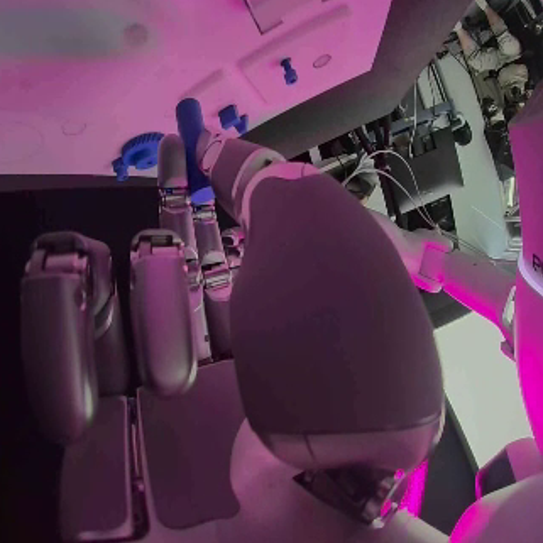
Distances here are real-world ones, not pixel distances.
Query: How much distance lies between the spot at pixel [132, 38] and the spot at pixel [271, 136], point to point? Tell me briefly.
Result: approx 13.6 inches
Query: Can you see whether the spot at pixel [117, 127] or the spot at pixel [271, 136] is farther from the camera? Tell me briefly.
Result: The spot at pixel [271, 136] is further.
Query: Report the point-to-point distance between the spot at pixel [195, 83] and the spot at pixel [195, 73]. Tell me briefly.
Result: Best guess: 0.6 inches.
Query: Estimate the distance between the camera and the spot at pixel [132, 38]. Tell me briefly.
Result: Approximately 3.7 inches.
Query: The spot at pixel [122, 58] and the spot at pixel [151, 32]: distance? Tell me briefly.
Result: Somewhere around 1.1 inches.
